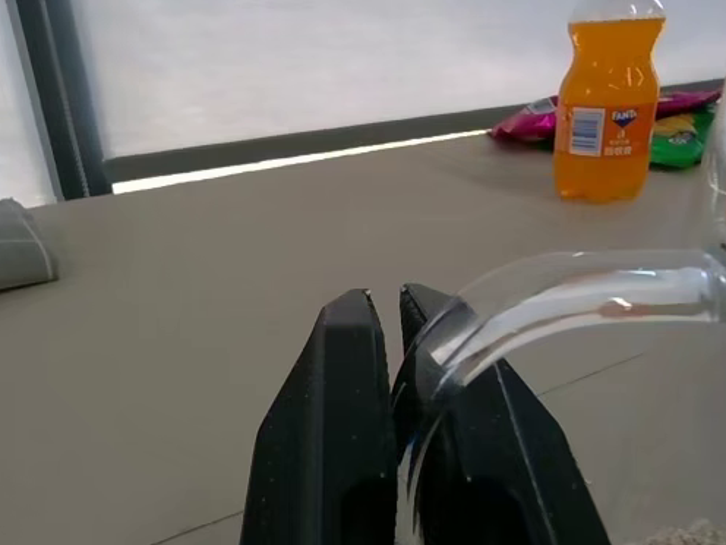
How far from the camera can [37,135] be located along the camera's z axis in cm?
57.1

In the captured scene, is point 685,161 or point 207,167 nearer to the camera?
point 685,161

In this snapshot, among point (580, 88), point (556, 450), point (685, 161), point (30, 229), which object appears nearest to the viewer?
point (556, 450)

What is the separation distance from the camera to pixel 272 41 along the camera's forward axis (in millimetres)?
641

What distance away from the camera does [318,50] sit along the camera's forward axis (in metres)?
0.67

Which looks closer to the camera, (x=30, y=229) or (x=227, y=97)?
(x=30, y=229)

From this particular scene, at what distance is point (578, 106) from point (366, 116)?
0.38m

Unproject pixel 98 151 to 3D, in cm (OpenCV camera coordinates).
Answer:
(-27.6, -12.6, 58.6)

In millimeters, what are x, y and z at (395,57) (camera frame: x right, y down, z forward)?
(41, -269, 725)

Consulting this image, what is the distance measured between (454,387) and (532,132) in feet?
1.68

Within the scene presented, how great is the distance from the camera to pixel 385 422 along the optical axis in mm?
64

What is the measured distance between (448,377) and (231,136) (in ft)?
2.07

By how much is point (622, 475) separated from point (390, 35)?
2.124 feet

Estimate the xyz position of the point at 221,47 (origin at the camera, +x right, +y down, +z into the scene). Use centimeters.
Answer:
(-15.3, -24.5, 61.8)

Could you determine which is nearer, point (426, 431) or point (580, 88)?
point (426, 431)

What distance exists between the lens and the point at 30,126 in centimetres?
56.6

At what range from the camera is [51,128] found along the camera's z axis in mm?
565

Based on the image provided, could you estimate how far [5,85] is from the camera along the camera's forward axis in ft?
1.78

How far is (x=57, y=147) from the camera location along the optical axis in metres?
0.57

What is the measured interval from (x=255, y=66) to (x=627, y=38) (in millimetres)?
404

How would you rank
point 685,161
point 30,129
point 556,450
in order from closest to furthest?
point 556,450 < point 685,161 < point 30,129

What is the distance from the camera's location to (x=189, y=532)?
0.498 feet

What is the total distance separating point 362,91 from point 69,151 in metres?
0.35
